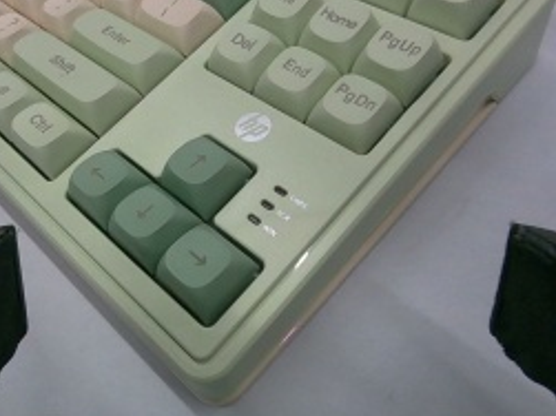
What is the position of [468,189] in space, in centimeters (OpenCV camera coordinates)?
(5.4, -0.5, 14.8)

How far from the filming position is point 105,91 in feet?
0.445

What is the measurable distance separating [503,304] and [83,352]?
101 mm

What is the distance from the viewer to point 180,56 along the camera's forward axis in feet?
0.484

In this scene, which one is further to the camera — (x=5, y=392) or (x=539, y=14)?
(x=539, y=14)

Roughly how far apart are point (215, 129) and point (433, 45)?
0.196 feet

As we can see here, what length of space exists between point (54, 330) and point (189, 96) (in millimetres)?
78

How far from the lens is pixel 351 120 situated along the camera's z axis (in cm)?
12.3

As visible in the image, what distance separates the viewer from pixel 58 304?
13.3 cm

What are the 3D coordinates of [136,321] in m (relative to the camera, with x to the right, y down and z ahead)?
(-0.033, 0.027, 0.108)

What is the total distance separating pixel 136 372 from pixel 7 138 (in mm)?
81

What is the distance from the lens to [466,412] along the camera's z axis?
0.117 metres

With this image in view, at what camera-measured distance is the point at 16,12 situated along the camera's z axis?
169mm

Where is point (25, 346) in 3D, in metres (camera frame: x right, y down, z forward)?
(-0.071, 0.039, 0.126)

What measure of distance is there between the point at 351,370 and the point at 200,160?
0.064 meters

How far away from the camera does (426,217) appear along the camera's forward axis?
0.471ft

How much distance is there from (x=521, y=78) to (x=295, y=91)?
0.085 metres

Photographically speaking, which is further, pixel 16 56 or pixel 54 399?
pixel 16 56

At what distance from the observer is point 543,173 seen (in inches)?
5.89

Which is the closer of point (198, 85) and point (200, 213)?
point (200, 213)

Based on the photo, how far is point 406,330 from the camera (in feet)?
0.416
